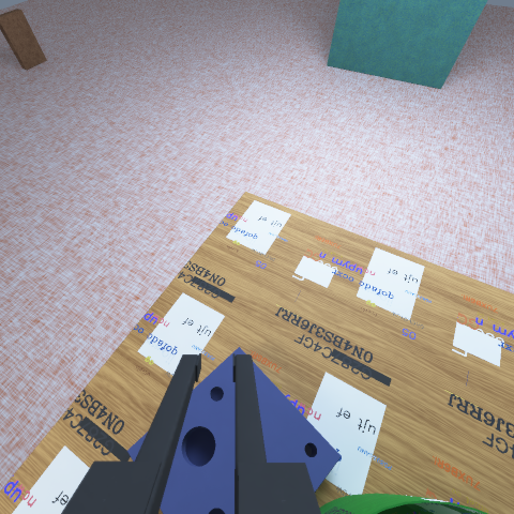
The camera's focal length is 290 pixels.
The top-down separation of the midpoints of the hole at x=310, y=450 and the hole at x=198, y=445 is 124 mm.
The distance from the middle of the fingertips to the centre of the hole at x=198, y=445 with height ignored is 51 mm.
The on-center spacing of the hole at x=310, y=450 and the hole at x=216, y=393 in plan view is 120 mm.
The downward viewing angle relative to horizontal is 55°.
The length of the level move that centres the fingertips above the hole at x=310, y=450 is 95 mm.
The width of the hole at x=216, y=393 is 17 mm.
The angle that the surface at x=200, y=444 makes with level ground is 0°.
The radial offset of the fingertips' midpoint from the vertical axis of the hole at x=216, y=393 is 27 mm.
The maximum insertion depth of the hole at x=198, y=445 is 27 mm.
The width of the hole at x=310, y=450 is 13 mm.
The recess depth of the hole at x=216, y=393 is 10 mm.
